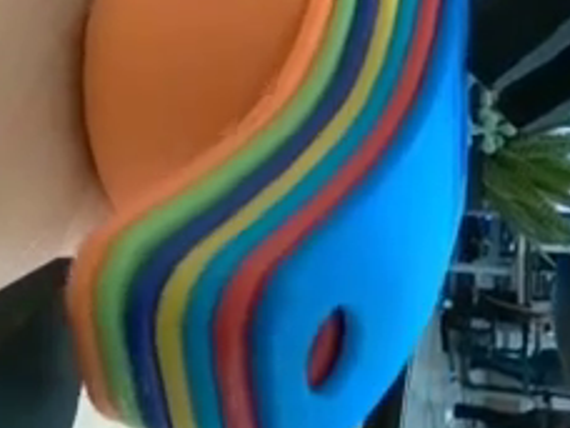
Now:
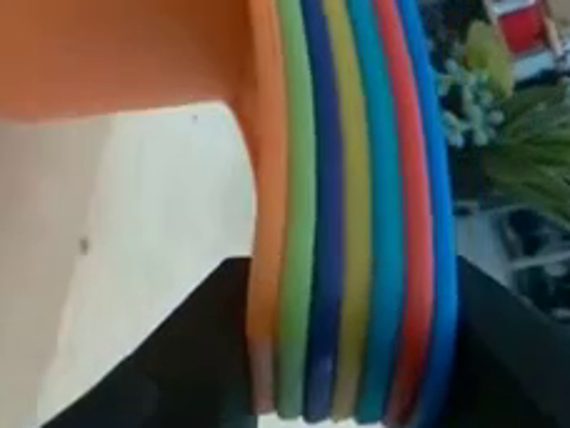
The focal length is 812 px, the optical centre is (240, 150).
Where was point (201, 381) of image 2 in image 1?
on the gripper
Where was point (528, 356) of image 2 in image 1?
on the gripper
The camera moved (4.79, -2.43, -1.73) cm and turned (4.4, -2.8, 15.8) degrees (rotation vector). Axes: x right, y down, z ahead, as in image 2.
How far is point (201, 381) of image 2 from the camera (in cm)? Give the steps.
In image 1: it moves with the camera, so can't triangulate
Estimated depth ≈ 6.9 cm
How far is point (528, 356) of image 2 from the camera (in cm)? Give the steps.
In image 1: it moves with the camera, so can't triangulate
Estimated depth ≈ 7.4 cm
